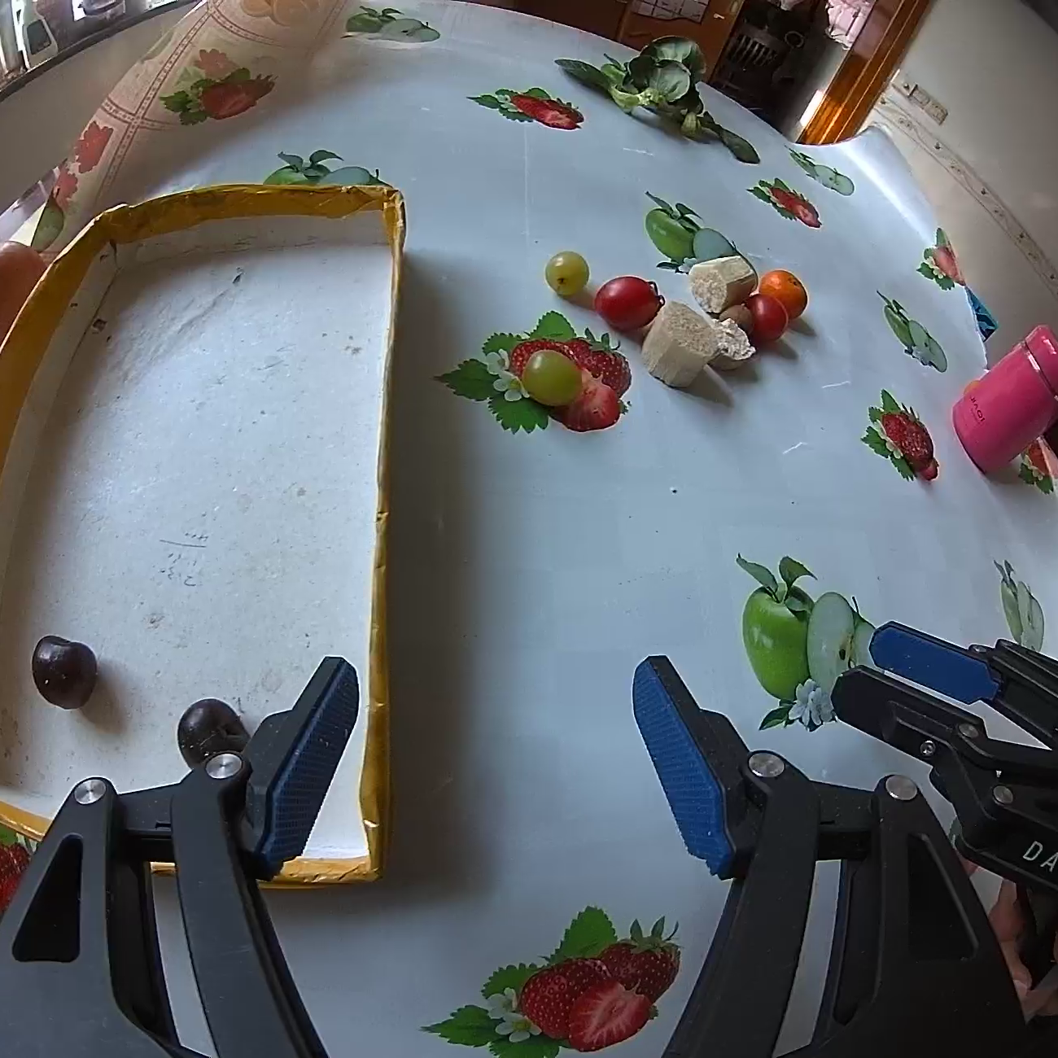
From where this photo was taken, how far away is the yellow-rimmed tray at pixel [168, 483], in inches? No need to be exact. Depth: 7in.
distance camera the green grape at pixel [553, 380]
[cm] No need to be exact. Estimated at 21cm.
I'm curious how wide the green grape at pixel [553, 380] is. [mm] About 26mm.
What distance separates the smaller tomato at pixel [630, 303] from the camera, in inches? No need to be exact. About 9in.
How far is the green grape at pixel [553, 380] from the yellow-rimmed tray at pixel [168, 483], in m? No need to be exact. 0.17m or so.
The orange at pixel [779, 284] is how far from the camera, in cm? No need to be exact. About 26cm from the camera.
